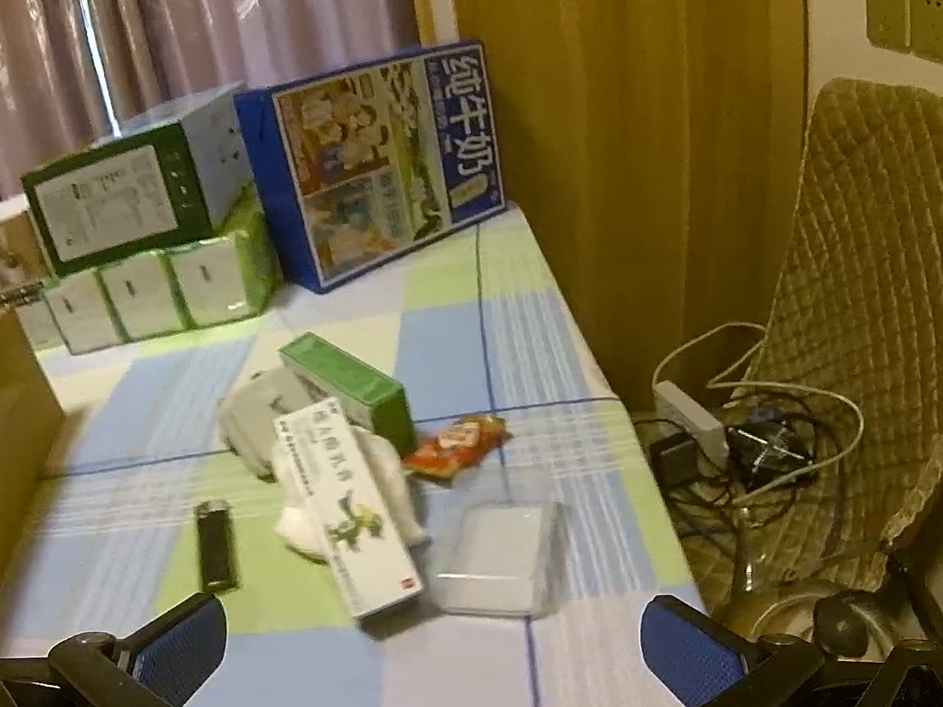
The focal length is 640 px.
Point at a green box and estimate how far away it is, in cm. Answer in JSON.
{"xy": [371, 397], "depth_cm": 41.2}
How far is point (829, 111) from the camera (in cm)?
60.9
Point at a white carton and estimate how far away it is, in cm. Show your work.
Pixel: (366, 555)
Opposite edges: (313, 520), (380, 493)
Size in the image = √((380 − 313)² + (520 − 493)²) = 72 px
Actual size ≈ 3.9 cm
Depth = focal length × actual size ÷ size in the image = 640 × 3.9 ÷ 72 = 34.7 cm
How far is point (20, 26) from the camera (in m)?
1.164
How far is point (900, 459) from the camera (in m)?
0.584
